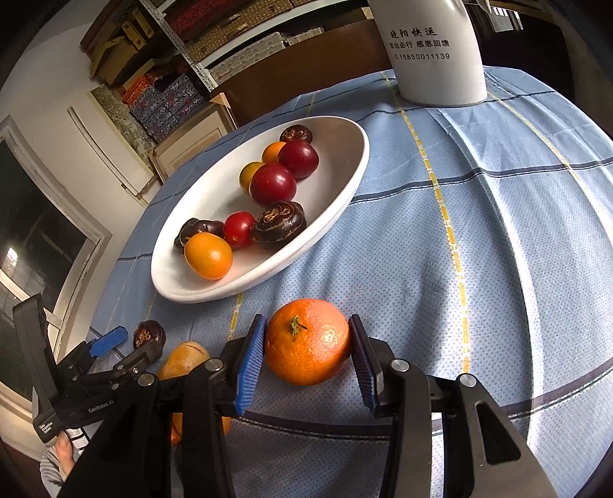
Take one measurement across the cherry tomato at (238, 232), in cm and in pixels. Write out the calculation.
Actual span ≈ 3.0 cm
Opposite edges: (236, 247), (242, 211)
Span in the image = sqrt((242 - 236)^2 + (247 - 211)^2) = 36 px
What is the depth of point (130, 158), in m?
1.052
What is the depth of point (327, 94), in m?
0.396
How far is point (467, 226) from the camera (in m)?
0.128
